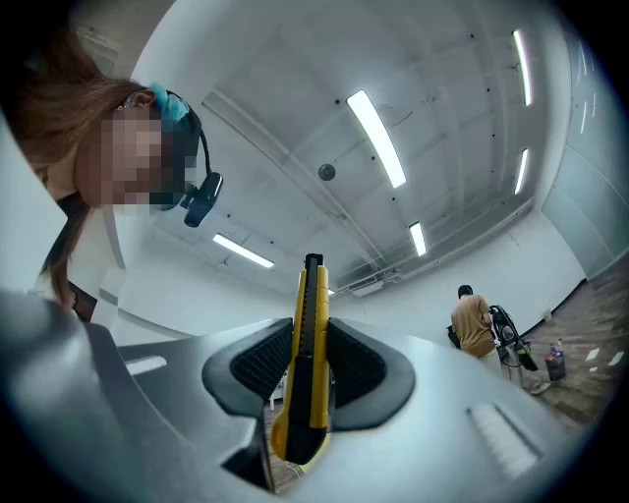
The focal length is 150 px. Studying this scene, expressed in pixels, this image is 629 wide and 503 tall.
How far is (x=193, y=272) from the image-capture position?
2.562 meters

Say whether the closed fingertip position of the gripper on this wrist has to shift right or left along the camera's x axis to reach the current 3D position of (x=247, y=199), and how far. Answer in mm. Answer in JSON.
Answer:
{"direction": "left", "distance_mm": 1076}

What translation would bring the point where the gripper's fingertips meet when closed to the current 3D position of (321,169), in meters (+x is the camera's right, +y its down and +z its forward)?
(0.101, -0.853, 1.341)

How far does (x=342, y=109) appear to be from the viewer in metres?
1.487

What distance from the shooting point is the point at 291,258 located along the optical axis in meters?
3.459

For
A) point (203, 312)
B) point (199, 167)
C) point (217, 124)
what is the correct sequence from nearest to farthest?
point (217, 124) → point (199, 167) → point (203, 312)

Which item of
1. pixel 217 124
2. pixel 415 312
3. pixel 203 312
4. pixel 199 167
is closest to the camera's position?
pixel 217 124

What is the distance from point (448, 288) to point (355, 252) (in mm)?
2511

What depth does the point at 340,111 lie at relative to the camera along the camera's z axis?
1.504m

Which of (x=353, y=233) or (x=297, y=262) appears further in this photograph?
(x=297, y=262)

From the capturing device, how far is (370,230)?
3.205 m

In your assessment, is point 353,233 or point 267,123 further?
point 353,233

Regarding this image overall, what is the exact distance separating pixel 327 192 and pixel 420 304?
347.3 centimetres

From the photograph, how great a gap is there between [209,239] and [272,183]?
1786mm

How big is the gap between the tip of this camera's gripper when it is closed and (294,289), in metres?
4.441

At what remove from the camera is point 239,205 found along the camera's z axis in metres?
2.327

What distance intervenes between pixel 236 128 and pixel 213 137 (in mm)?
398

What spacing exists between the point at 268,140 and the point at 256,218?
132.5 centimetres

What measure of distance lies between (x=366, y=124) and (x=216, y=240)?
95.60 inches

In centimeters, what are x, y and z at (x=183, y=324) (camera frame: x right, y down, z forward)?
(-235.2, 143.0, 199.8)

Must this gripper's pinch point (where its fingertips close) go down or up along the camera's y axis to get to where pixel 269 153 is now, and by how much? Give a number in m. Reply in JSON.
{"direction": "up", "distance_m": 1.334}

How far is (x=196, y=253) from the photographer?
107.11 inches

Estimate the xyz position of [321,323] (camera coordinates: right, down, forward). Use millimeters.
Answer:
(7, 60, 107)

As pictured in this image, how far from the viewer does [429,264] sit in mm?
2991

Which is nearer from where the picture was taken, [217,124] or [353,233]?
[217,124]

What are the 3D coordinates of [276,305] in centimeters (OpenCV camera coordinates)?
(-99.2, 161.8, 385.3)

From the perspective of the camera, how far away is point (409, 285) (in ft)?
11.490
